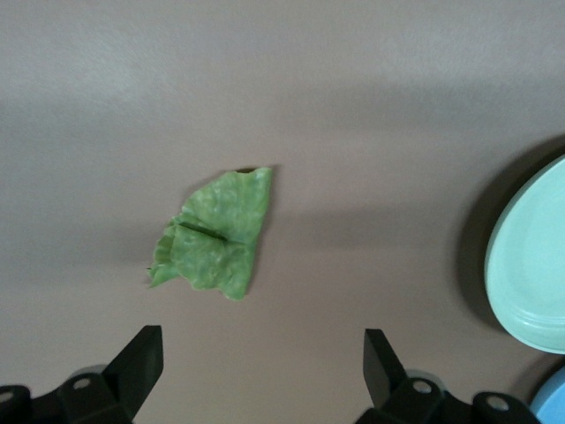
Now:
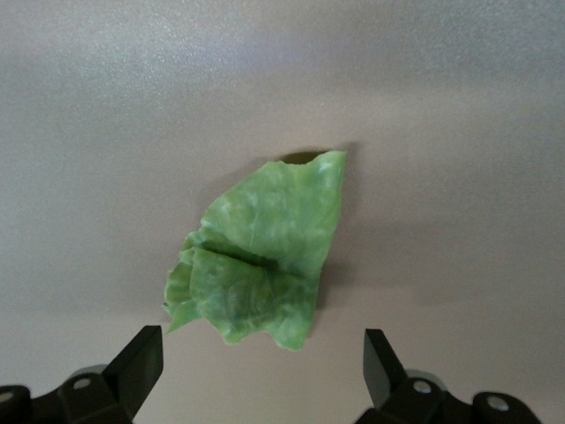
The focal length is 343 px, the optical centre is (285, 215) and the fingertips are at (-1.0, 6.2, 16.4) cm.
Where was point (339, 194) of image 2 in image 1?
[267, 192]
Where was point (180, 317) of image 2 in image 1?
[159, 277]
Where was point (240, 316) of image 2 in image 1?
[203, 270]
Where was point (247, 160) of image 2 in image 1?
[214, 171]
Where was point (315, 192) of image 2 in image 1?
[253, 189]
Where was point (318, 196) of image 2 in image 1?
[255, 192]
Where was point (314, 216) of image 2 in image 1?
[252, 205]
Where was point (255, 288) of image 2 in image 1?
[214, 252]
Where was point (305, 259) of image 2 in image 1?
[246, 232]
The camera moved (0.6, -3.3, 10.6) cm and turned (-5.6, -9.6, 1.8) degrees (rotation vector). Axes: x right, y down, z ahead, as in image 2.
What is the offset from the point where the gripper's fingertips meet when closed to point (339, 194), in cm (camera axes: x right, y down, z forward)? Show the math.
Same point in image 1: (267, 192)
Lens distortion: small
Corrected for the turn = (267, 192) rotated by (5.6, 9.6, -1.8) degrees = (324, 157)
Disparity in y = 157 − 194 = -37 px
Pixels from centre = 157 − 215 = -58 px
Depth = (focal length × move down − pixels from centre × move ahead) ÷ disparity = (343 × (-3.3) − (-58) × 10.6) ÷ (-37) = (-1131.9 − (-614.8)) ÷ (-37) = -517.1 ÷ (-37) = 14.0 cm
Right of the camera = (x − centre x) × depth ÷ focal length = (339 − 285) × 14.0 ÷ 343 = 2.2 cm
Down from the camera = (y − centre y) × depth ÷ focal length = (194 − 215) × 14.0 ÷ 343 = -0.9 cm
From the fingertips = (right, down, depth) − fingertips = (2.2, -0.9, 14.0) − (-1.0, 6.2, 16.4) = (3.2, -7.1, -2.4) cm
Would the fingertips close on that exact spot? no
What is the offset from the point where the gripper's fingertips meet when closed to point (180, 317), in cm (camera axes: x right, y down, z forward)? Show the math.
Same point in image 1: (159, 277)
Lens distortion: small
Corrected for the turn = (159, 277) rotated by (5.6, 9.6, -1.8) degrees = (224, 244)
Disparity in y = 244 − 317 = -73 px
Pixels from centre = 244 − 215 = 29 px
Depth = (focal length × move down − pixels from centre × move ahead) ÷ disparity = (343 × (-3.3) − 29 × 10.6) ÷ (-73) = (-1131.9 − 307.4) ÷ (-73) = -1439.3 ÷ (-73) = 19.7 cm
Right of the camera = (x − centre x) × depth ÷ focal length = (180 − 285) × 19.7 ÷ 343 = -6.0 cm
Down from the camera = (y − centre y) × depth ÷ focal length = (317 − 215) × 19.7 ÷ 343 = 5.9 cm
From the fingertips = (right, down, depth) − fingertips = (-6.0, 5.9, 19.7) − (-1.0, 6.2, 16.4) = (-5.0, -0.3, 3.3) cm
Would the fingertips close on that exact spot? no
